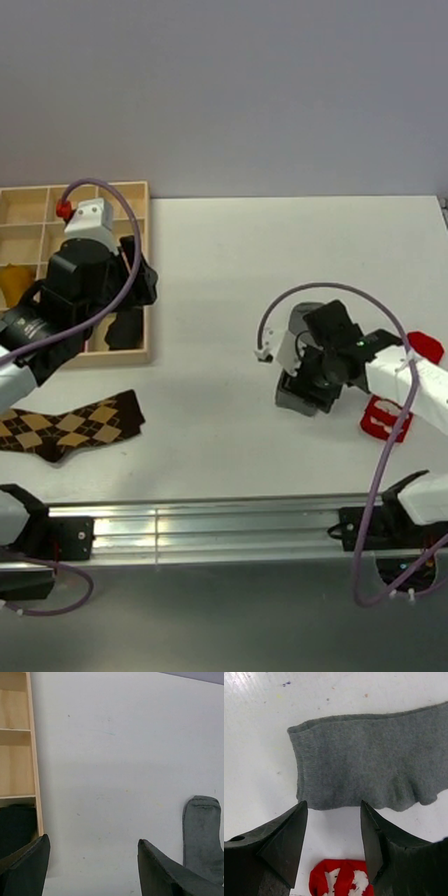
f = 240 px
Left or right: where is the tray at pixel (33,758) relative to the jaws? left
Approach-axis distance from fingertips to the tray at pixel (33,758), please. (Unit: millimeters) Digits only. 217
